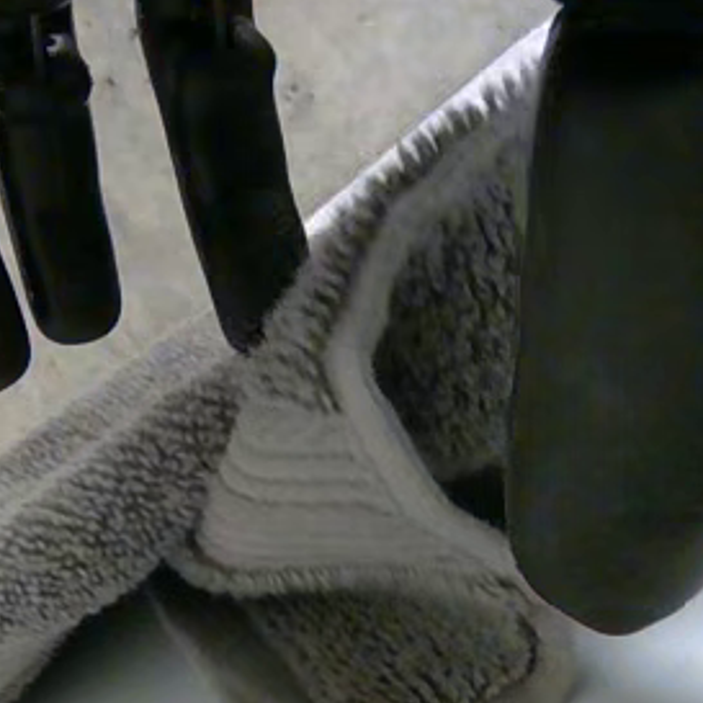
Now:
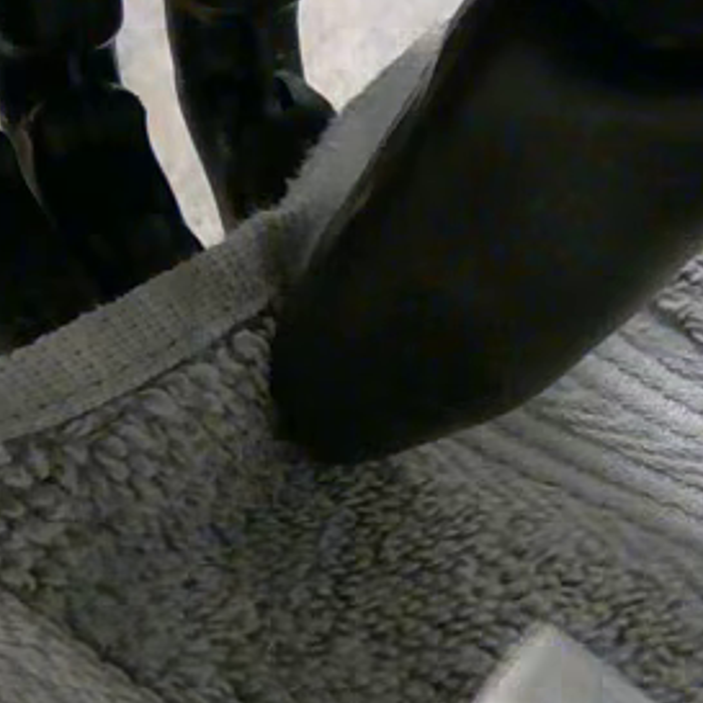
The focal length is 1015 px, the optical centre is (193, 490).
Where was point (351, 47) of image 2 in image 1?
[395, 32]
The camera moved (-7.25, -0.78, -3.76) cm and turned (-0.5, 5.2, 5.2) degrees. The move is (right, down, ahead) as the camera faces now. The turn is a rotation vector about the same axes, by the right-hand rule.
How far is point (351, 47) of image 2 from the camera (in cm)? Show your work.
Same point in image 1: (395, 32)
Lens distortion: small
With the camera's turn undone = (395, 32) rotated by (0.5, -5.2, -5.2) degrees = (259, 15)
Parallax in x = 259 − 351 = -92 px
Pixels from centre = 259 − 193 = 66 px
Depth = (focal length × move right − pixels from centre × move ahead) ÷ parallax = (1015 × (-7.25) − 66 × (-3.76)) ÷ (-92) = (-7358.75 − (-248.16)) ÷ (-92) = -7110.59 ÷ (-92) = 77.3 cm
